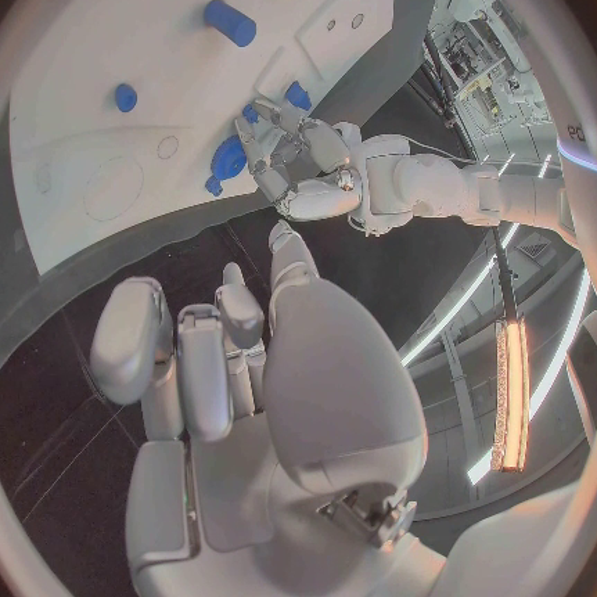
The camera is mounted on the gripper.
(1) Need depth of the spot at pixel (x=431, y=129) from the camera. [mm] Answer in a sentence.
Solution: The distance from the camera to the spot at pixel (x=431, y=129) is 500 millimeters.
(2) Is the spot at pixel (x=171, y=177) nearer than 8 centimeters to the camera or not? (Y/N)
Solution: N
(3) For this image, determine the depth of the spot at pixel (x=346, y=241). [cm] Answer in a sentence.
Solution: The estimated depth of the spot at pixel (x=346, y=241) from the camera is 84.9 centimeters.
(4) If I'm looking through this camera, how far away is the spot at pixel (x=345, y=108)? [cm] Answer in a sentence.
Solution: In this image, the depth of the spot at pixel (x=345, y=108) is roughly 36.4 centimeters.
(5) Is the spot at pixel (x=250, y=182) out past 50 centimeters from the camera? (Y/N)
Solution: N
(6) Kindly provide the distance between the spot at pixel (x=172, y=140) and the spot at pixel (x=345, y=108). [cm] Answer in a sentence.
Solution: Going straight from the spot at pixel (x=172, y=140) to the spot at pixel (x=345, y=108) covers 41.6 centimeters.
